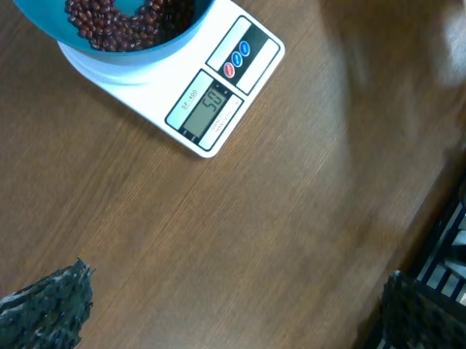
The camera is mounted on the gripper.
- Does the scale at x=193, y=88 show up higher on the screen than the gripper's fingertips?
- Yes.
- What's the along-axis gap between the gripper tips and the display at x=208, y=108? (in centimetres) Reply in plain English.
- The approach-axis offset between the TCP and the display at x=208, y=108 is 25.1 cm.
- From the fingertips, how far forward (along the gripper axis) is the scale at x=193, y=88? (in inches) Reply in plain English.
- The forward distance from the fingertips along the tool axis to the scale at x=193, y=88 is 10.1 in.
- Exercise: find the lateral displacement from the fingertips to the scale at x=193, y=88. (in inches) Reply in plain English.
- I need to move sideways to line up with the scale at x=193, y=88, and the move is 1.9 in left.
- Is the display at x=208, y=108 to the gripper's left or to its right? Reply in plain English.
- The side of the gripper that the display at x=208, y=108 is on is the left.
